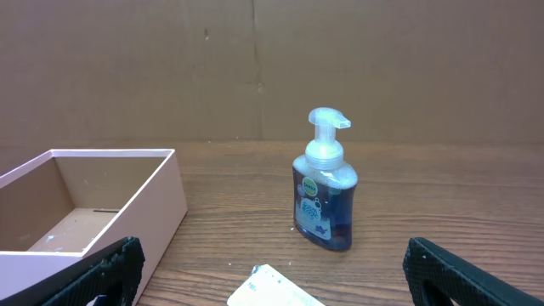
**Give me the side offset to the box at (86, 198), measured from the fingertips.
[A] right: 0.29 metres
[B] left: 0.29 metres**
[B] left: 0.29 metres

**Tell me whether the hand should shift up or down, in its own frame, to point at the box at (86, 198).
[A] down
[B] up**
[A] down

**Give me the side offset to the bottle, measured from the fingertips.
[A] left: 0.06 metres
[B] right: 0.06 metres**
[B] right: 0.06 metres

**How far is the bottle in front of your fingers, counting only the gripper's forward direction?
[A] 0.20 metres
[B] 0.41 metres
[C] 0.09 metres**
[A] 0.20 metres

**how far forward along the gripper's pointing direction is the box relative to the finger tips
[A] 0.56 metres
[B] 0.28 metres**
[B] 0.28 metres

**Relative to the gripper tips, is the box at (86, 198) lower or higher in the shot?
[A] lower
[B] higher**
[B] higher

